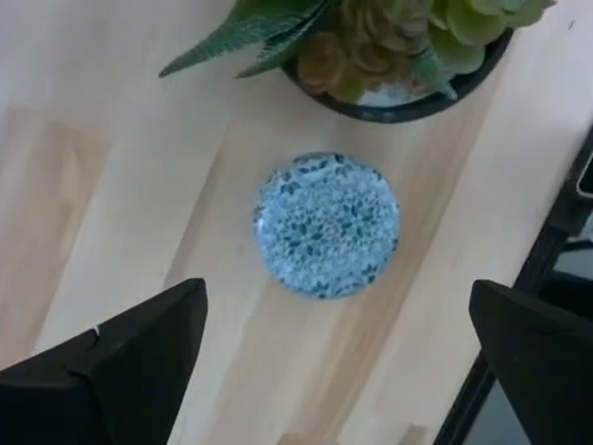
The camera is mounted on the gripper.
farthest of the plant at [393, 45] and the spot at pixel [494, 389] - The spot at pixel [494, 389]
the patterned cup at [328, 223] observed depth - 0.162 m
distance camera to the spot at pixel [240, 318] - 0.200 m
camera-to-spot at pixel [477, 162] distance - 0.208 m
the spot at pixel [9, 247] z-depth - 0.173 m
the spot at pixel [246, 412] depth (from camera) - 0.211 m
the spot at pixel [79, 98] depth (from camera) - 0.167 m
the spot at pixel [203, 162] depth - 0.182 m
